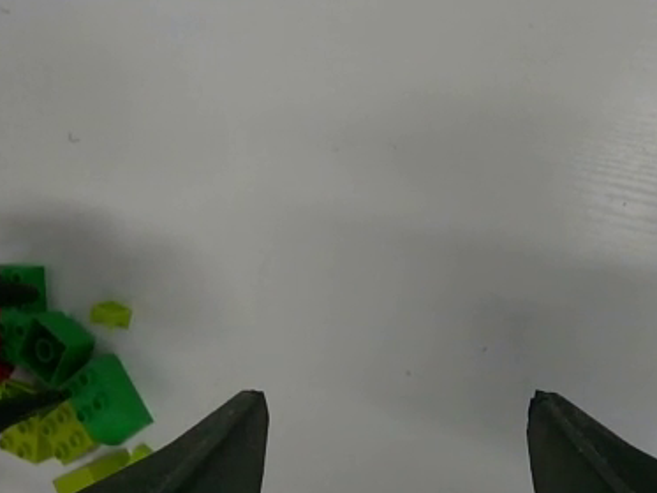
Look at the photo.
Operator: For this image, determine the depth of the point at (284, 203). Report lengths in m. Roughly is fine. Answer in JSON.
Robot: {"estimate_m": 0.36}
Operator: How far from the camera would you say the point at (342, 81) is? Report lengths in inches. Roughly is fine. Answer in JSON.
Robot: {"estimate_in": 13}
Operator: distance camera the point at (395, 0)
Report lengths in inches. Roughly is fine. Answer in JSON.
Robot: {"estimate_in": 13}
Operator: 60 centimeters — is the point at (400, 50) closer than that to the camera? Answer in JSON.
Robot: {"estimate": true}
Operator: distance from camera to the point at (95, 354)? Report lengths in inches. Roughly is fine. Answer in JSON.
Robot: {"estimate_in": 17}
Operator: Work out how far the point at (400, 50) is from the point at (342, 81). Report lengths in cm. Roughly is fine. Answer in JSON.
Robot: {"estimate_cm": 3}
